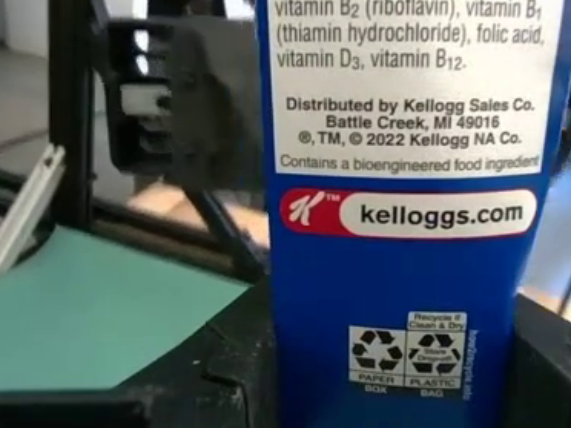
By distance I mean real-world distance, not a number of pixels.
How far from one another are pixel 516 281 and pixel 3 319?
1.573 feet

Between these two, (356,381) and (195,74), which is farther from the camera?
(195,74)

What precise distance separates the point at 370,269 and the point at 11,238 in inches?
20.73

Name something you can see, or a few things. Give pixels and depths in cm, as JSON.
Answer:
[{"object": "narrow printed side panel", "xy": [404, 215], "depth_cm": 6.7}]

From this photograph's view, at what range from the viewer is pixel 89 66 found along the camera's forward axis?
0.516 m

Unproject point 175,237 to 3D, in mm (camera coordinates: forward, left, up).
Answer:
(600, 126, -26)

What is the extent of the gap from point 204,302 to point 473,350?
0.458 metres

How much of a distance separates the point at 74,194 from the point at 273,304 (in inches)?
21.43

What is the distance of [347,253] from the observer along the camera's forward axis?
7.0 cm

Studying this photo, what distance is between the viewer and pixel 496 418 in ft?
0.256

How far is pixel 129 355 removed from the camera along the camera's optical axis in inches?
17.19

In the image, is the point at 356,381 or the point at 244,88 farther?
the point at 244,88

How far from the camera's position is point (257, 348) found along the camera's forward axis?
0.069 meters

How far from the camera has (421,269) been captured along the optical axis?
0.069 meters

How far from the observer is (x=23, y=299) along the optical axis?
480 mm

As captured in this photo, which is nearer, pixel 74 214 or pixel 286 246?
pixel 286 246

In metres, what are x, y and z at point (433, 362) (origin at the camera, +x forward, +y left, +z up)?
(0.074, -0.022, -0.022)

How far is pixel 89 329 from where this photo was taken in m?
0.459
